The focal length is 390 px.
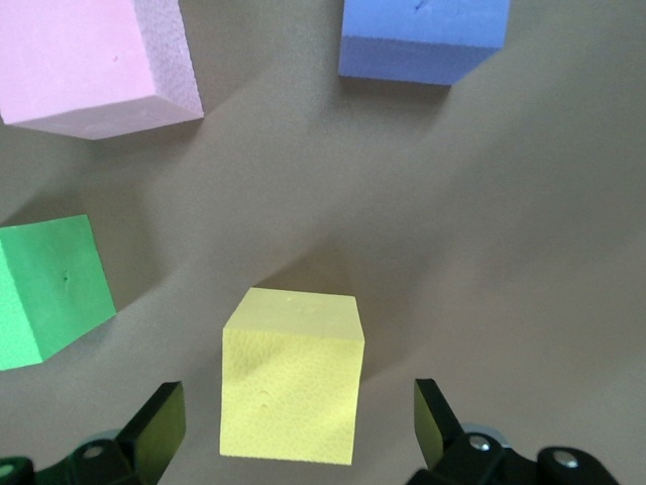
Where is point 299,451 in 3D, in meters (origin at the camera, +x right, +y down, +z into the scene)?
(-0.011, 0.091, 0.171)

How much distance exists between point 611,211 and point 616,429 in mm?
135

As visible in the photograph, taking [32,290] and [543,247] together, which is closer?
[32,290]

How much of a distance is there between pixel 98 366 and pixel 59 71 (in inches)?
6.51

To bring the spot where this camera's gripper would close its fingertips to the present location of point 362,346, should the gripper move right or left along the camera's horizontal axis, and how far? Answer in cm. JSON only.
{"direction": "right", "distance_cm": 2.6}

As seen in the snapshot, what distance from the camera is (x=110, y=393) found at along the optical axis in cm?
23.3

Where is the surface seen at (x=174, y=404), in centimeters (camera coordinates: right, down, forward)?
(-5.4, 5.8, 13.9)

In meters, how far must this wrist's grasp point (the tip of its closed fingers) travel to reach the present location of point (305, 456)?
0.034

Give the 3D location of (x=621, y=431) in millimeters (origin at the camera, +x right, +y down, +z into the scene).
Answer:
(181, 115, 237)

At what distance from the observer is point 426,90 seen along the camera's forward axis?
201 millimetres

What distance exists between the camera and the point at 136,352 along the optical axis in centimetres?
22.9

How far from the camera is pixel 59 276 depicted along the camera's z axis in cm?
18.6

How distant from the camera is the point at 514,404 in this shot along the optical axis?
0.768 ft

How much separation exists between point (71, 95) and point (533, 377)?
0.894 ft

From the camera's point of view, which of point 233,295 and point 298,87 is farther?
point 233,295

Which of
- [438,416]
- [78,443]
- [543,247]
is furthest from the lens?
[78,443]

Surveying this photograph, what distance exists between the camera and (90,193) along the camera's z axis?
0.213 m

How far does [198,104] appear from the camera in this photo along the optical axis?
19.9cm

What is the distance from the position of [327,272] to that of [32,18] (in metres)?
0.166

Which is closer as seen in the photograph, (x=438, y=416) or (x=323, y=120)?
(x=438, y=416)

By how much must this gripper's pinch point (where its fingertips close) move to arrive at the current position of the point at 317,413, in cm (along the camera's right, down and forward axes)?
(0.7, 1.3, 0.3)

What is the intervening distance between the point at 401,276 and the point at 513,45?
0.133 meters

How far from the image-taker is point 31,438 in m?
0.238

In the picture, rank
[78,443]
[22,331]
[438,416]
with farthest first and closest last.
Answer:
[78,443] > [22,331] > [438,416]

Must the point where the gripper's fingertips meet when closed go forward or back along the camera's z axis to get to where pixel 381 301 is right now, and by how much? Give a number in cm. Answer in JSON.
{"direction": "forward", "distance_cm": 5.9}

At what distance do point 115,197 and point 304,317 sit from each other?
0.410ft

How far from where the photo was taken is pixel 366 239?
0.216 metres
